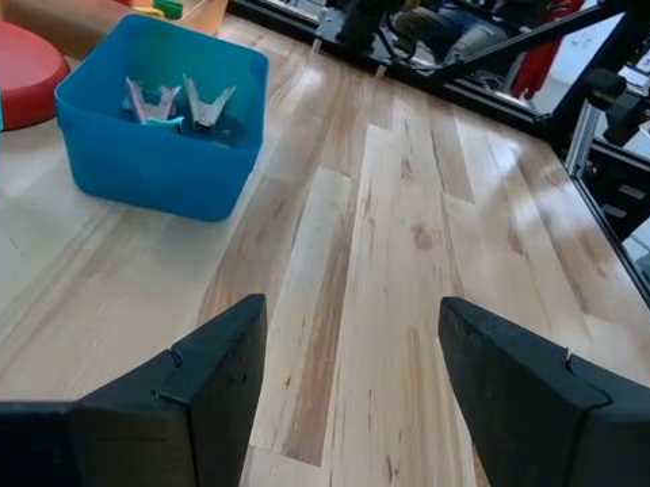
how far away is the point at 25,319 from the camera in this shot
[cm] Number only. 21.8
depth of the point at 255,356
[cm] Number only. 9.1
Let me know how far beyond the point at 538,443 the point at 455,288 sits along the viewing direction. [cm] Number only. 29.1
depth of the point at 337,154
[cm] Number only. 46.1
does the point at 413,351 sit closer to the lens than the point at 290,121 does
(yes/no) yes
